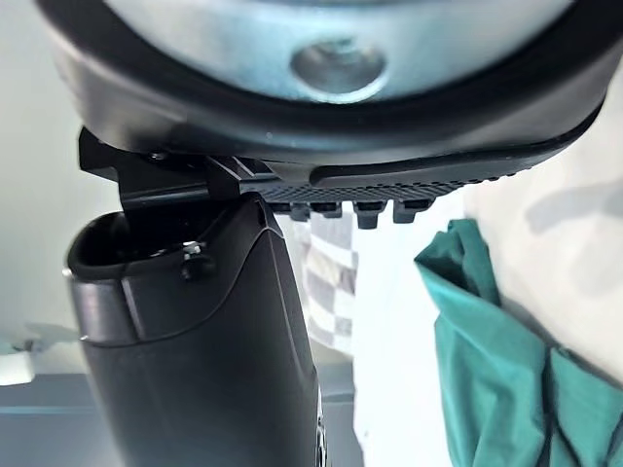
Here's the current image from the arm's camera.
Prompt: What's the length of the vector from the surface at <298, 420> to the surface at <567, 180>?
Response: The distance is about 18.5 centimetres.

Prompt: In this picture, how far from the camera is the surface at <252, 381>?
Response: I'd estimate 6.5 centimetres.

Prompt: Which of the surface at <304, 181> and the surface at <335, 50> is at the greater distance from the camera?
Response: It's the surface at <304, 181>.

